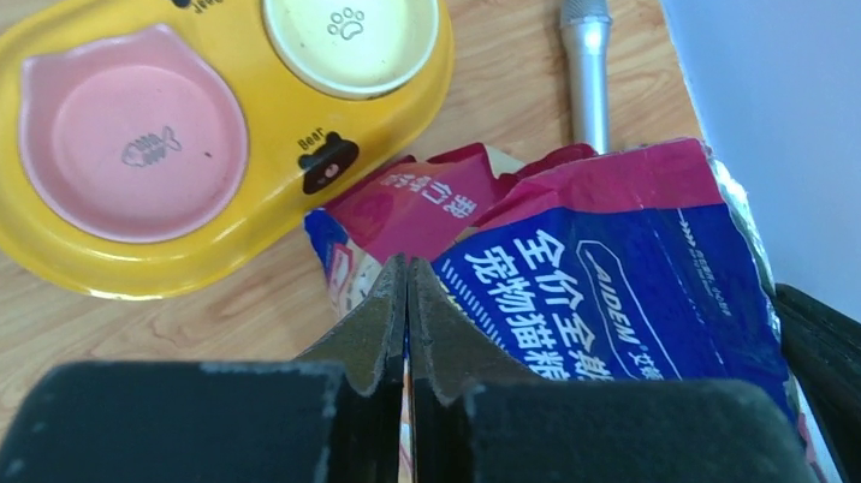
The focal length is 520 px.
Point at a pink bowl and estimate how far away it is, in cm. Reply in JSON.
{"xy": [131, 115], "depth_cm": 34.2}
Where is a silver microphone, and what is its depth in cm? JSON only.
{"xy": [585, 22], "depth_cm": 47.8}
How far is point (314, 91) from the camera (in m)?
0.369
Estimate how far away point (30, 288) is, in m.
0.333
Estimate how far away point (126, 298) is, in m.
0.349
